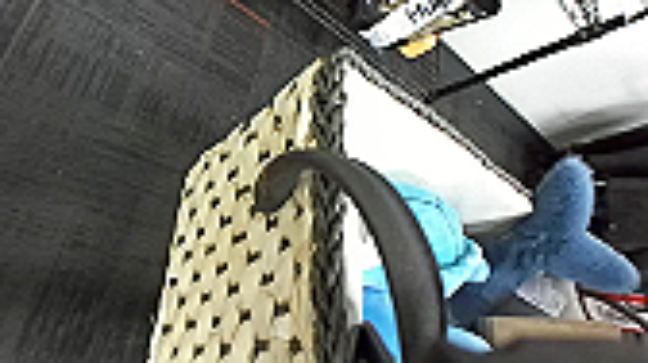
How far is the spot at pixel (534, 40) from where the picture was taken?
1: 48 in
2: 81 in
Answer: 1
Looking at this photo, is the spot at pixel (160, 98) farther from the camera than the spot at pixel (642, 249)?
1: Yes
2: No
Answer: 2
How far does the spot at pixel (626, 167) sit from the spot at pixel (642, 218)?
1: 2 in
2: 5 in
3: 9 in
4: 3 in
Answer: 3
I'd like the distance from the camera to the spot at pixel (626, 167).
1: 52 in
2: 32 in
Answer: 1
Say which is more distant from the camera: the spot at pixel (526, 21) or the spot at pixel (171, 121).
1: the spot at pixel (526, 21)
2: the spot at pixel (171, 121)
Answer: 1
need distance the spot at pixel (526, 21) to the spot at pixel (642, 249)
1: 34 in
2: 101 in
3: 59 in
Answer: 1
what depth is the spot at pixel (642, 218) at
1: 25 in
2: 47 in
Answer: 2
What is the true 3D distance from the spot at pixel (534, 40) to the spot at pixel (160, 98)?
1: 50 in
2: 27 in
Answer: 1
